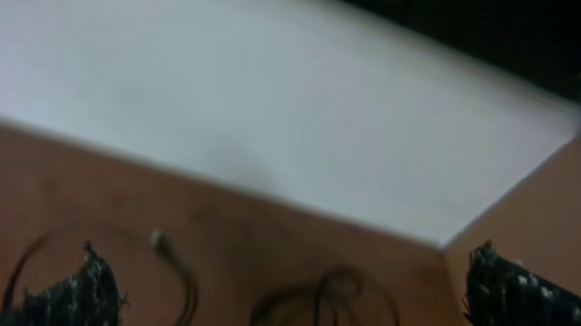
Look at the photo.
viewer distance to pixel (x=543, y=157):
62.9cm
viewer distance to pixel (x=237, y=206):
68.1cm
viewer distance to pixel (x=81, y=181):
59.3cm
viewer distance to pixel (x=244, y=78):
53.1cm
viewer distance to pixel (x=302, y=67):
51.9cm
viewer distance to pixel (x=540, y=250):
59.4cm
